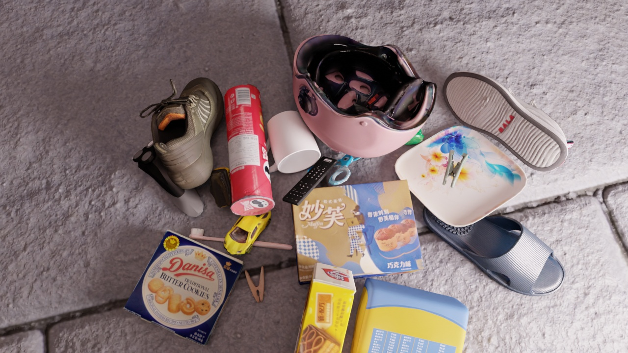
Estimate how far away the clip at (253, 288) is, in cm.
75.9
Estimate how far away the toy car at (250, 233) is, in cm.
77.2
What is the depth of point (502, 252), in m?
0.726
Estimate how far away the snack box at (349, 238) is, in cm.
76.8
